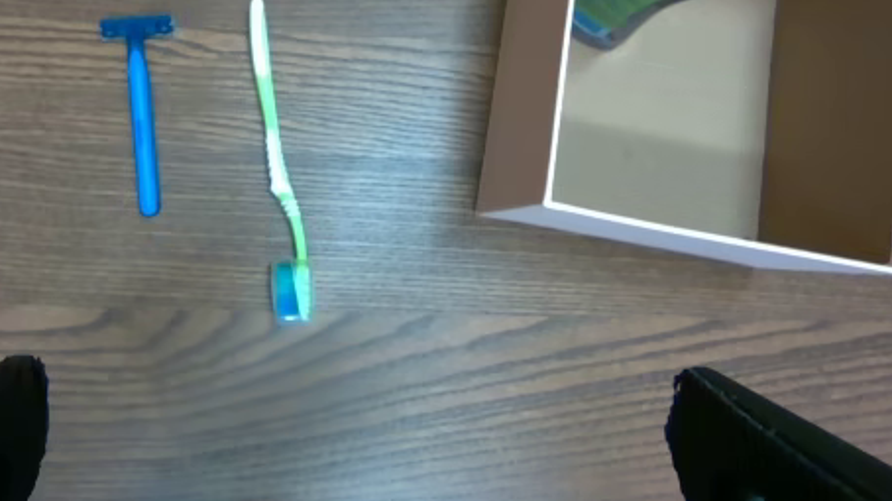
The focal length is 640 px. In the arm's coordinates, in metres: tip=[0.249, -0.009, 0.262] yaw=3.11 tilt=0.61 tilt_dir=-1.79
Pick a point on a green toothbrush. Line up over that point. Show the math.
Green toothbrush: at (291, 272)
Spot straight below the gripper: (297, 290)
Gap right in the image ≈ -0.003 m
Gap up in the image ≈ 0.009 m
Image right, in the arm's axes = (cos(yaw), sin(yaw)) = (cos(3.11), sin(3.11)) = (-1.000, 0.032)
Image up, in the arm's axes = (-sin(yaw), cos(yaw)) = (-0.032, -1.000)
Move = gap right * image right + gap up * image up = -0.003 * (-1.000, 0.032) + 0.009 * (-0.032, -1.000) = (0.003, -0.009) m
New position = tip + move = (0.249, -0.009) + (0.003, -0.009) = (0.252, -0.018) m
Length of the move = sqrt(0.003^2 + (-0.009)^2) = 0.009 m
Lined up before moving (within 0.02 m)? 0.009 < 0.02, so yes
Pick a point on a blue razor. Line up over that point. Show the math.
Blue razor: at (130, 30)
Spot straight below the gripper: (297, 290)
Gap right in the image ≈ -0.099 m
Gap up in the image ≈ 0.145 m
Image right, in the arm's axes = (cos(yaw), sin(yaw)) = (cos(3.11), sin(3.11)) = (-1.000, 0.032)
Image up, in the arm's axes = (-sin(yaw), cos(yaw)) = (-0.032, -1.000)
Move = gap right * image right + gap up * image up = -0.099 * (-1.000, 0.032) + 0.145 * (-0.032, -1.000) = (0.094, -0.148) m
New position = tip + move = (0.249, -0.009) + (0.094, -0.148) = (0.343, -0.157) m
Length of the move = sqrt(0.094^2 + (-0.148)^2) = 0.175 m
Lined up before moving (within 0.02 m)? 0.175 >= 0.02, so no
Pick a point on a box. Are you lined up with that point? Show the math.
Box: at (716, 142)
Spot straight below the gripper: (297, 290)
Gap right in the image ≈ 0.265 m
Gap up in the image ≈ 0.093 m
Image right, in the arm's axes = (cos(yaw), sin(yaw)) = (cos(3.11), sin(3.11)) = (-1.000, 0.032)
Image up, in the arm's axes = (-sin(yaw), cos(yaw)) = (-0.032, -1.000)
Move = gap right * image right + gap up * image up = 0.265 * (-1.000, 0.032) + 0.093 * (-0.032, -1.000) = (-0.268, -0.085) m
New position = tip + move = (0.249, -0.009) + (-0.268, -0.085) = (-0.019, -0.094) m
Length of the move = sqrt((-0.268)^2 + (-0.085)^2) = 0.281 m
Lined up (within 0.02 m)? 0.281 >= 0.02, so no
